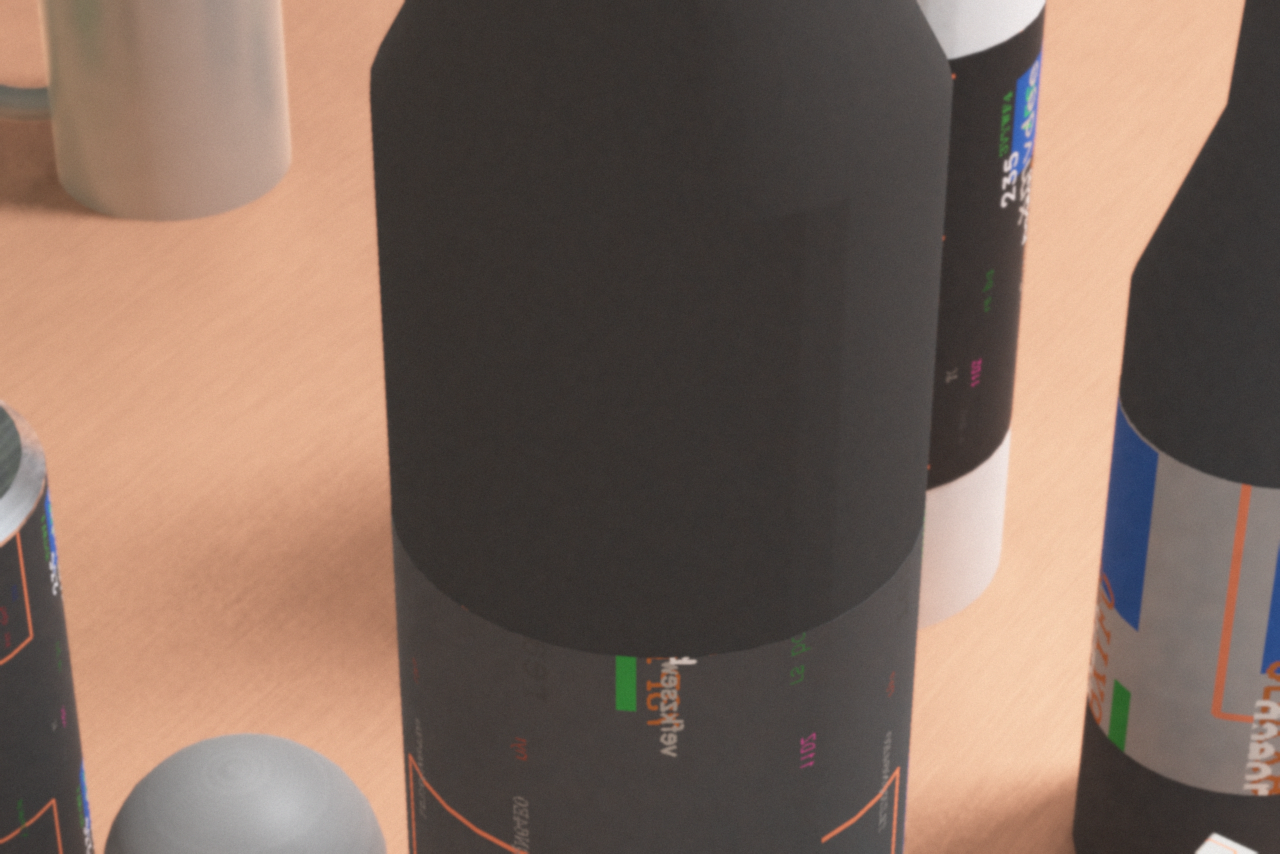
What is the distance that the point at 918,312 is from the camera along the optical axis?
0.49 m

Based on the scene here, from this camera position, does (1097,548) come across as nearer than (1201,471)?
No

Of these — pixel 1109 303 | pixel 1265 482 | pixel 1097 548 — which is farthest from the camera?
pixel 1109 303

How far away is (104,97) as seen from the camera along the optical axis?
0.88 metres

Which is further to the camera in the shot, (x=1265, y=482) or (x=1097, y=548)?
(x=1097, y=548)

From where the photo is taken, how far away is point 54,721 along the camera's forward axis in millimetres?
640

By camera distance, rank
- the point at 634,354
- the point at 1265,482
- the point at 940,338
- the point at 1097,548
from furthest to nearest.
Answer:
1. the point at 1097,548
2. the point at 940,338
3. the point at 1265,482
4. the point at 634,354

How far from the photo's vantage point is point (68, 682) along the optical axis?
0.65 m

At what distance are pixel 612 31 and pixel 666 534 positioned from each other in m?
0.08

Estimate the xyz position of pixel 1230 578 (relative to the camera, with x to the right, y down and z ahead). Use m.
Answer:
(0.112, 0.029, 0.617)

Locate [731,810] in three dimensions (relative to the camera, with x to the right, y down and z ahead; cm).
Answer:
(1.5, 6.1, 51.9)

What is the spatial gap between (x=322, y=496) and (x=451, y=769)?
0.880 ft

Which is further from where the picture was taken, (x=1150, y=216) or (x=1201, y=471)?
(x=1150, y=216)

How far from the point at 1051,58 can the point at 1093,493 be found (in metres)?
0.22

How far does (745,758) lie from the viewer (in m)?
0.51

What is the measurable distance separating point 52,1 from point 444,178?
17.12 inches

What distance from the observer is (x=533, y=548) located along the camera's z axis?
1.617 feet

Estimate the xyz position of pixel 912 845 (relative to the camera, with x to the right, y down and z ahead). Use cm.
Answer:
(5.8, 8.9, 69.3)

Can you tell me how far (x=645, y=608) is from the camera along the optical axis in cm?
49.4

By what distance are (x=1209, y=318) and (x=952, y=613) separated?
6.99 inches

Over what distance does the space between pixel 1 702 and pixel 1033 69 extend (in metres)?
0.25

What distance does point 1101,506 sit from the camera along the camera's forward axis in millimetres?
792

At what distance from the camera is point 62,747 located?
2.119ft
